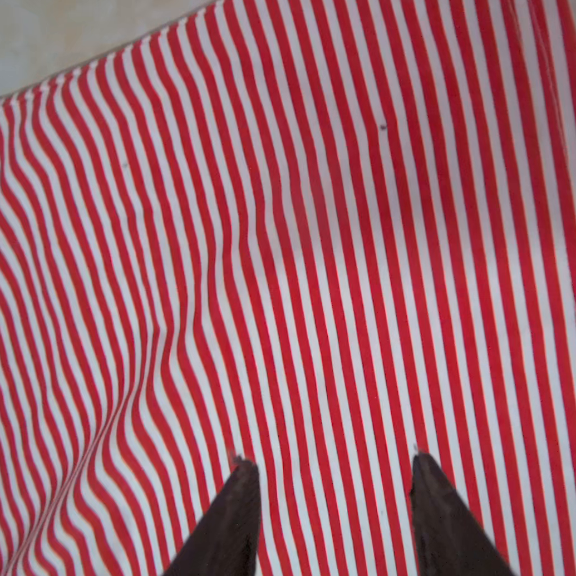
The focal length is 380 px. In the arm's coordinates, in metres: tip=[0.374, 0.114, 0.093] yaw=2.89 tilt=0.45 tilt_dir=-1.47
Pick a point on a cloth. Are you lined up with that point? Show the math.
Cloth: pixel (272, 243)
Going straight down, the gripper lands at: (360, 374)
Gap right in the picture: about -0.042 m
Gap up in the picture: about 0.057 m
Picture right, in the arm's axes = (cos(yaw), sin(yaw)) = (cos(2.89), sin(2.89)) = (-0.969, 0.249)
Picture up, in the arm's axes = (-sin(yaw), cos(yaw)) = (-0.249, -0.969)
Move = gap right * picture right + gap up * picture up = -0.042 * (-0.969, 0.249) + 0.057 * (-0.249, -0.969) = (0.027, -0.066) m
New position = tip + move = (0.374, 0.114) + (0.027, -0.066) = (0.401, 0.048) m
Length of the move = sqrt(0.027^2 + (-0.066)^2) = 0.071 m
Lined up (within 0.02 m)? 0.071 >= 0.02, so no
